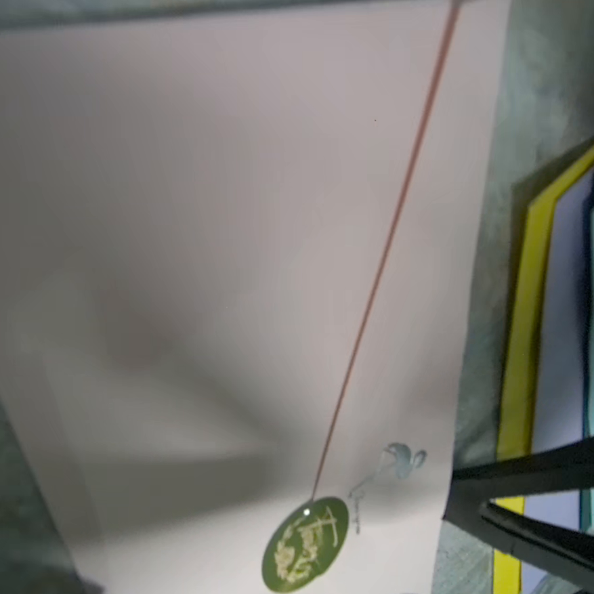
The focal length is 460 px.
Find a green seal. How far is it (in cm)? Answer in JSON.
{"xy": [310, 537], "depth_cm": 12.9}
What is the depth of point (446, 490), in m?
0.16
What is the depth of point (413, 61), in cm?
8.8
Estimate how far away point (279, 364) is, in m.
0.10
